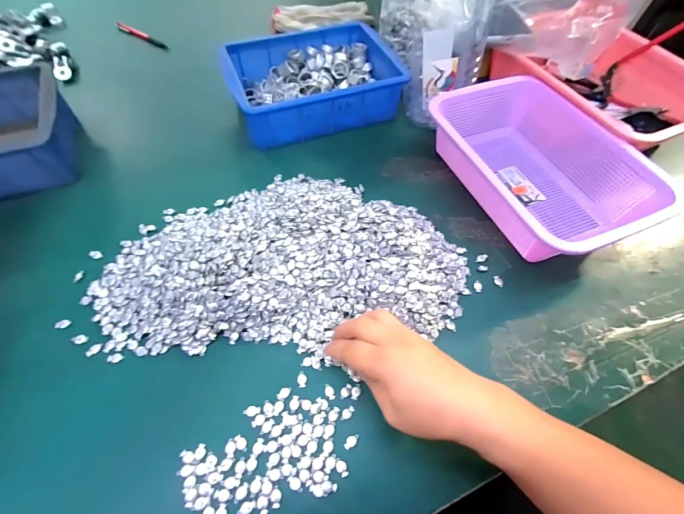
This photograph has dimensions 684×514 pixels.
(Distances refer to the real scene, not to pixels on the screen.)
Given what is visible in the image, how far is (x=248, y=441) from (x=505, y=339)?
0.866 ft

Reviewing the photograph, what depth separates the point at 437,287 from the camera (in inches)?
13.36

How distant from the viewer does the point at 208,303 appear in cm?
32.2

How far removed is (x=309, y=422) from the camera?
11.29 inches

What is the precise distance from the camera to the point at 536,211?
1.371ft

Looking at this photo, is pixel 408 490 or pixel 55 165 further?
pixel 55 165

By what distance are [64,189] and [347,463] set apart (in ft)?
1.510

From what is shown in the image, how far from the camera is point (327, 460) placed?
0.272 metres

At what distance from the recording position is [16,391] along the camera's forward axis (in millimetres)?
285

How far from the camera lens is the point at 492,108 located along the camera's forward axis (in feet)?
1.514

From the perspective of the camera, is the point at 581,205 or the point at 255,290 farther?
the point at 581,205

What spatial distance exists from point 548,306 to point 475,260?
3.50 inches

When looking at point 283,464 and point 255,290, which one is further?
point 255,290

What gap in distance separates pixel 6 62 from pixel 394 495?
818mm

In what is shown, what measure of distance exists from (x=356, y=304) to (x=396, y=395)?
0.119 m

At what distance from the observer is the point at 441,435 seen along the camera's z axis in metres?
0.224

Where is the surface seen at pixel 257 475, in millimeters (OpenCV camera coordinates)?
(-69, 177, 265)

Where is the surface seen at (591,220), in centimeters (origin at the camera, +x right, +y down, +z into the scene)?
(31.5, -4.6, 41.3)

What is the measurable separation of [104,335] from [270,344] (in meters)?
0.163

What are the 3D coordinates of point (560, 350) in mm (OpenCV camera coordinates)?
(221, 95, 330)

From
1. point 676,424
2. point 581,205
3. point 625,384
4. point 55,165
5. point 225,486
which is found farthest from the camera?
point 676,424

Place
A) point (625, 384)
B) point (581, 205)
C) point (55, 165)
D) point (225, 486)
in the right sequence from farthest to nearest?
point (581, 205) → point (55, 165) → point (625, 384) → point (225, 486)

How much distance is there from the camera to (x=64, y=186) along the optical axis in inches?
16.27
